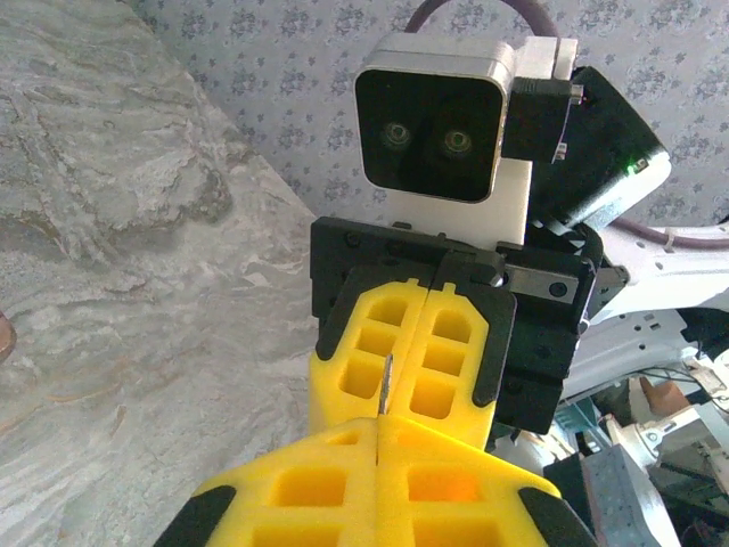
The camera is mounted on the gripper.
Query: Which of pixel (482, 173) or pixel (609, 434) is the shorter distance from the camera?
Result: Pixel (482, 173).
Query: Depth comparison between pixel (486, 150) and pixel (33, 76): which is farther?
Result: Pixel (33, 76).
Query: Estimate how far pixel (482, 173) lies from pixel (156, 488) in the physical scene.
Result: 32.1 centimetres.
Query: Checking: how far is pixel (156, 488) from my camera right now?
Result: 31.8 centimetres.
Query: how far between pixel (113, 476) and pixel (609, 434)
Result: 135.5 centimetres.
